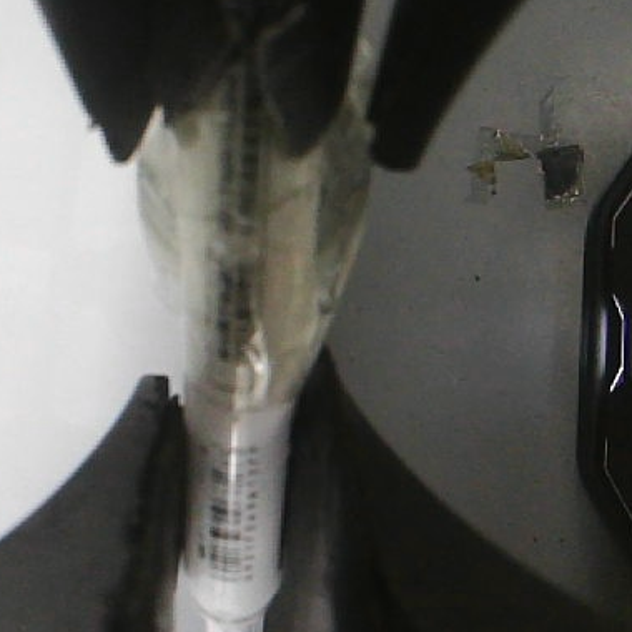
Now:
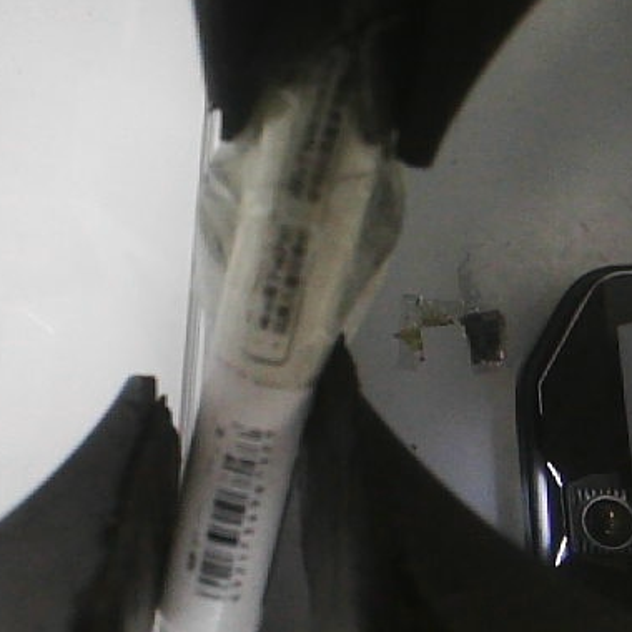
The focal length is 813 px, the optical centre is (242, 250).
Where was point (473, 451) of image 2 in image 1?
[536, 284]
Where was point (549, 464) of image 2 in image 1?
[614, 296]
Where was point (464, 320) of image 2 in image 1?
[541, 154]
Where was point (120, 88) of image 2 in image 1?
out of view
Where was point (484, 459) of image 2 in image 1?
[547, 292]
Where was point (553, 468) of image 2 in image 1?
[617, 300]
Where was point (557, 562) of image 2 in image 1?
[611, 389]
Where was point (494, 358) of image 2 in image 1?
[569, 193]
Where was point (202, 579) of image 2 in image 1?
moved
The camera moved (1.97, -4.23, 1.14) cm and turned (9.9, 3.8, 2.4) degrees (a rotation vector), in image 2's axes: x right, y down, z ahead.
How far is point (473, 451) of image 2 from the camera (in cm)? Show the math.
In image 1: (536, 284)
Lens distortion: small
Without the rotation = (536, 284) rotated by (-9.9, -3.8, -2.4) degrees = (486, 414)
Parallax in y = 414 − 451 = -37 px
Pixels from centre = 414 − 250 = 164 px
Depth = (focal length × move down − pixels from centre × move ahead) ÷ parallax = (813 × (-4.23) − 164 × 1.14) ÷ (-37) = (-3438.99 − 186.96) ÷ (-37) = -3625.95 ÷ (-37) = 98.0 cm
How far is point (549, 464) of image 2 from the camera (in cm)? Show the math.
In image 1: (614, 296)
Lens distortion: small
Without the rotation = (614, 296) rotated by (-9.9, -3.8, -2.4) degrees = (563, 422)
Parallax in y = 422 − 464 = -42 px
Pixels from centre = 422 − 250 = 172 px
Depth = (focal length × move down − pixels from centre × move ahead) ÷ parallax = (813 × (-4.23) − 172 × 1.14) ÷ (-42) = (-3438.99 − 196.08) ÷ (-42) = -3635.07 ÷ (-42) = 86.5 cm
